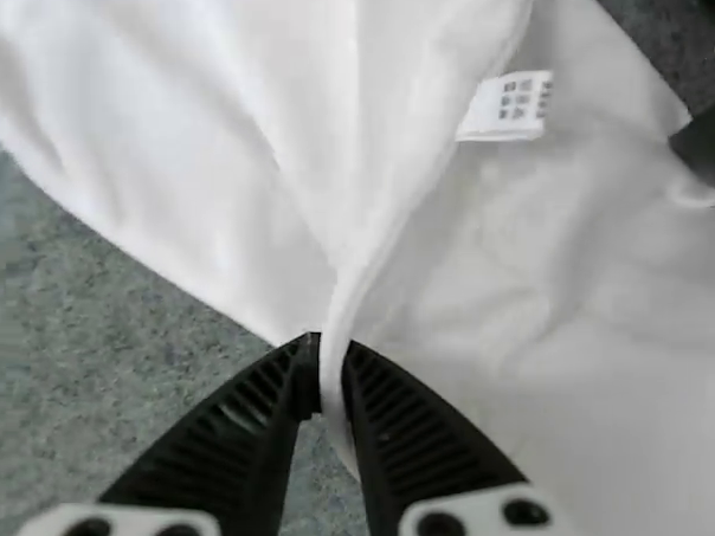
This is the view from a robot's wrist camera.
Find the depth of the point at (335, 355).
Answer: 0.127 m.
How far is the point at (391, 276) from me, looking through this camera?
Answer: 0.146 m.
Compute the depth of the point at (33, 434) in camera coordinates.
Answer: 0.152 m.
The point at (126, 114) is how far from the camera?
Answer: 0.145 m.
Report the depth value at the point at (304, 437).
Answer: 0.158 m.
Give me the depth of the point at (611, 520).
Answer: 0.152 m.
